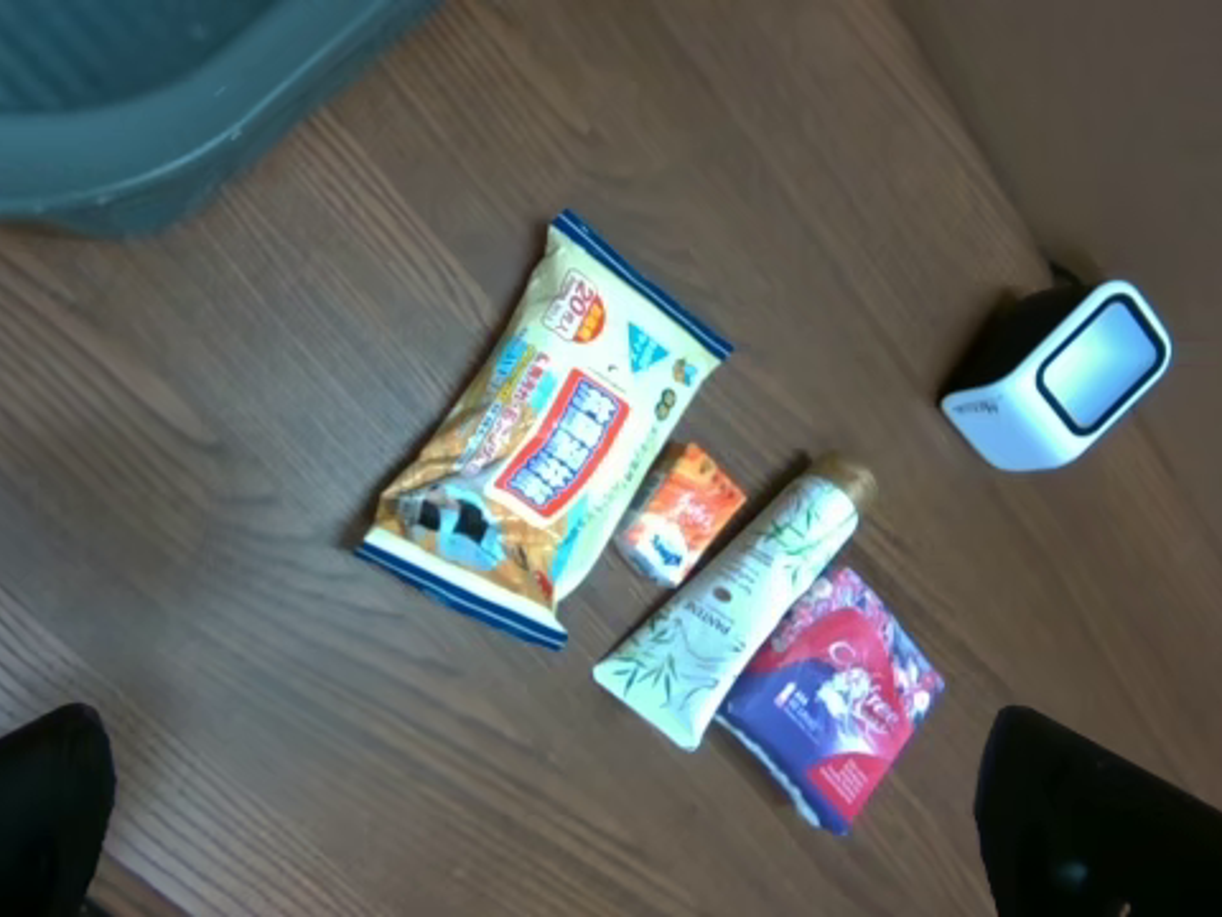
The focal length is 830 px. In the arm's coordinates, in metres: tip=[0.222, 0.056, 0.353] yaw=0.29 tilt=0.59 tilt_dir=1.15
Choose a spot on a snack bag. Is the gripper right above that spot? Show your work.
Snack bag: at (502, 508)
Going straight down, the gripper lands at: (250, 509)
Offset right in the image ≈ 0.133 m
Offset up in the image ≈ -0.001 m
Image right, in the arm's axes = (cos(yaw), sin(yaw)) = (cos(0.29), sin(0.29)) = (0.958, 0.286)
Image up, in the arm's axes = (-sin(yaw), cos(yaw)) = (-0.286, 0.958)
Move = offset right · image right + offset up · image up = 0.133 · (0.958, 0.286) + (-0.001) · (-0.286, 0.958) = (0.128, 0.037) m
New position = tip + move = (0.222, 0.056) + (0.128, 0.037) = (0.350, 0.093) m
Distance to move = √(0.128² + 0.037²) = 0.133 m
Lined up (within 0.02 m)? 0.133 ≥ 0.02, so no
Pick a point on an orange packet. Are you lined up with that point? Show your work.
Orange packet: at (683, 510)
Going straight down, the gripper lands at: (250, 509)
Offset right in the image ≈ 0.243 m
Offset up in the image ≈ -0.004 m
Image right, in the arm's axes = (cos(yaw), sin(yaw)) = (cos(0.29), sin(0.29)) = (0.958, 0.286)
Image up, in the arm's axes = (-sin(yaw), cos(yaw)) = (-0.286, 0.958)
Move = offset right · image right + offset up · image up = 0.243 · (0.958, 0.286) + (-0.004) · (-0.286, 0.958) = (0.234, 0.066) m
New position = tip + move = (0.222, 0.056) + (0.234, 0.066) = (0.456, 0.122) m
Distance to move = √(0.234² + 0.066²) = 0.243 m
Lined up (within 0.02 m)? 0.243 ≥ 0.02, so no
